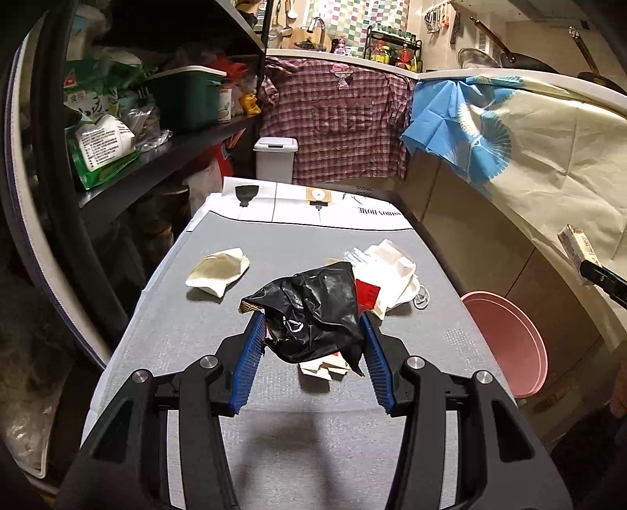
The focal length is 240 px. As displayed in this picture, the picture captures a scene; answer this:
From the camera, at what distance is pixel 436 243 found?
93.4 centimetres

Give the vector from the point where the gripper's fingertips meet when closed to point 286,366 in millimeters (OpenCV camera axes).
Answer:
(-28, 79, 100)

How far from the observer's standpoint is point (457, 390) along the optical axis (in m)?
0.064

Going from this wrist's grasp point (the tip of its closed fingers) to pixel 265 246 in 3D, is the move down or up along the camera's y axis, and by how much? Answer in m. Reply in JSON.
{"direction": "up", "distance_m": 0.051}

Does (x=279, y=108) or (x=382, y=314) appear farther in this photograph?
(x=279, y=108)

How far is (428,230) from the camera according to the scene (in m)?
1.010

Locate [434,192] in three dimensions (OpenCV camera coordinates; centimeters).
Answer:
(53.2, -27.7, 94.3)

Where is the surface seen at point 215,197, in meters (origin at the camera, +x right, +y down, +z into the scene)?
(-0.229, -0.135, 0.518)

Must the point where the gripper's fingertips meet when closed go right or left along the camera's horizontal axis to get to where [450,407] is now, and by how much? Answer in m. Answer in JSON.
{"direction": "right", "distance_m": 0.049}

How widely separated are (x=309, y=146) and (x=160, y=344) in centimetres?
118.7

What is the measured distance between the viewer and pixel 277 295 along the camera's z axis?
122 mm

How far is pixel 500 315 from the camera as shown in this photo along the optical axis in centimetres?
40.8

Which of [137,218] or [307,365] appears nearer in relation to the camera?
[307,365]

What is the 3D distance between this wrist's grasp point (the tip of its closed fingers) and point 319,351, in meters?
0.026

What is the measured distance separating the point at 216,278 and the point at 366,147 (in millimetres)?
1155

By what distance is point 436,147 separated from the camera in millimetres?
794

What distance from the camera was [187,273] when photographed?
0.309 metres

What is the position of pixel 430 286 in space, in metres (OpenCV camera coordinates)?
(0.185, 0.048, 0.351)

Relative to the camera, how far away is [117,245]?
379 millimetres

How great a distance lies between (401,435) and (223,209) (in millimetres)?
493

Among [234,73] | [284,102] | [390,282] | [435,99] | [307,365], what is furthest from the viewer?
[284,102]

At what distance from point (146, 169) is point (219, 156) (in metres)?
0.583

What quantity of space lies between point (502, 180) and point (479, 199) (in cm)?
18.7

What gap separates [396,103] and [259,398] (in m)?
1.309

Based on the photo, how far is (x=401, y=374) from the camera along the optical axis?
0.073 metres

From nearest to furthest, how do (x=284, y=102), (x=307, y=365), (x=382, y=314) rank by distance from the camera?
1. (x=307, y=365)
2. (x=382, y=314)
3. (x=284, y=102)

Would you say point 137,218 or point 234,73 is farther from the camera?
point 234,73
